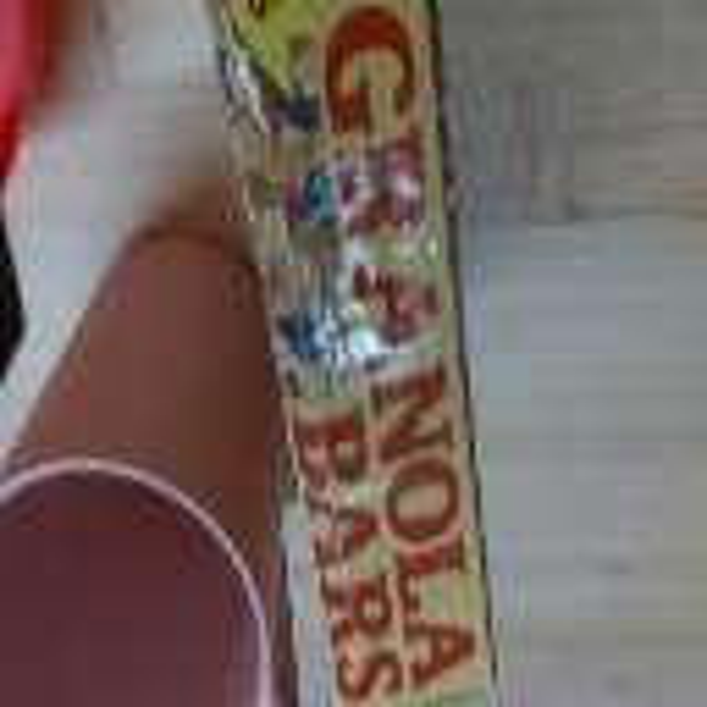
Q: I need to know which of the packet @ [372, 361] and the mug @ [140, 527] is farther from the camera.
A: mug
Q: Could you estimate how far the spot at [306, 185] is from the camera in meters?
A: 0.108
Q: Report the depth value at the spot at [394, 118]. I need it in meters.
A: 0.105
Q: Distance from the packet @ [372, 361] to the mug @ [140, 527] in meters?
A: 0.134
